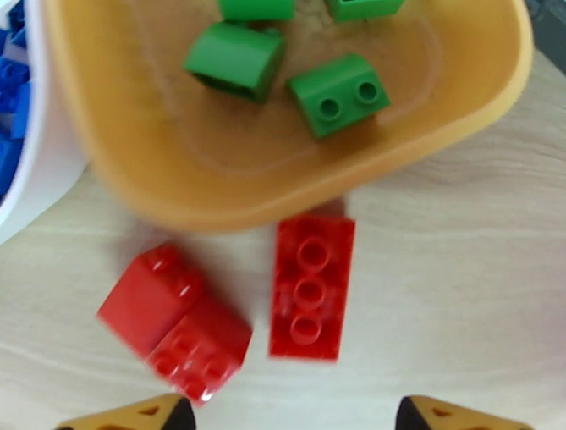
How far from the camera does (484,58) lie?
0.363ft

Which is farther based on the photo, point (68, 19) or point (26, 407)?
point (26, 407)

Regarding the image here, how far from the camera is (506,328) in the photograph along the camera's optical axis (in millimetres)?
164

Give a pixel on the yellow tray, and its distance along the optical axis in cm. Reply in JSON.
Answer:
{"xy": [491, 101], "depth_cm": 9.1}

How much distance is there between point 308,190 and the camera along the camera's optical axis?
9.8 cm

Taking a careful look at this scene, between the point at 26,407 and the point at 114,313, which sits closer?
the point at 114,313

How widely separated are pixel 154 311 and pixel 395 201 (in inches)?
4.70

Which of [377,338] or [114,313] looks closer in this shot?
[114,313]

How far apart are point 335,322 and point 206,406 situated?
9.7 centimetres

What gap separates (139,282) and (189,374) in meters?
0.044

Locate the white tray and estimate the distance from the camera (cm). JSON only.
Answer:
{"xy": [44, 177], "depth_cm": 11.2}

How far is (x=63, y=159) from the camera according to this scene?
123mm

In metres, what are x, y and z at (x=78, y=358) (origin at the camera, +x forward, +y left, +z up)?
(0.180, 0.130, -0.087)

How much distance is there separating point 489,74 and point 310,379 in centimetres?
16.5

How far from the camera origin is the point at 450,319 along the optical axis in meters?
0.166

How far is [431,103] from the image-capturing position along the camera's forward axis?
5.77 inches

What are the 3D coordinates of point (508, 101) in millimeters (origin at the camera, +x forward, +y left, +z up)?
(91, -71, 38)

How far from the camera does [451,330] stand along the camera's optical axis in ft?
0.545

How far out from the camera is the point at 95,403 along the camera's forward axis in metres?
0.183
